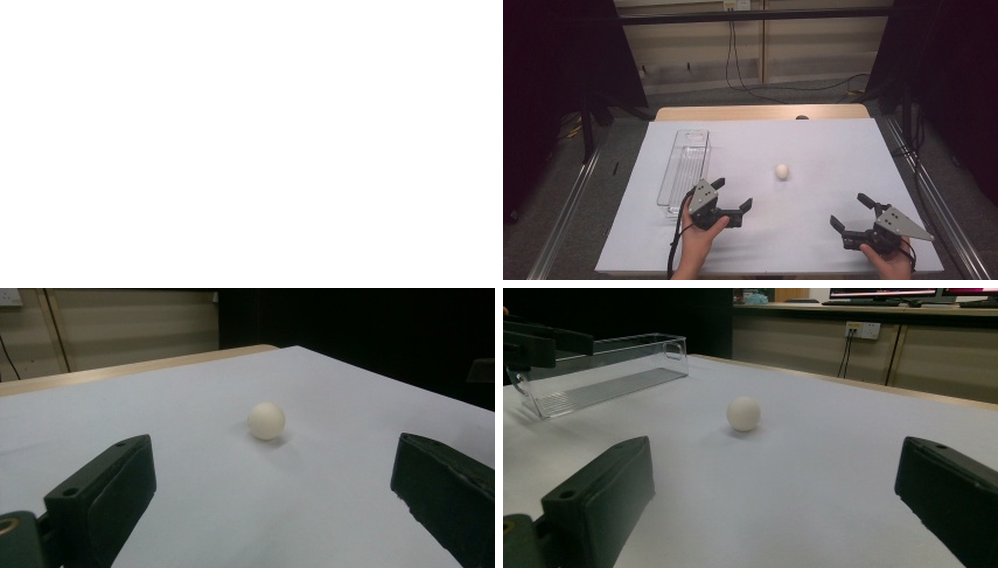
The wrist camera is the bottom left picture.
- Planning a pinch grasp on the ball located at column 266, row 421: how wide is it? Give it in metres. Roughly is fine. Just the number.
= 0.04
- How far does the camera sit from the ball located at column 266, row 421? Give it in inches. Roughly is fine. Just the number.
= 10
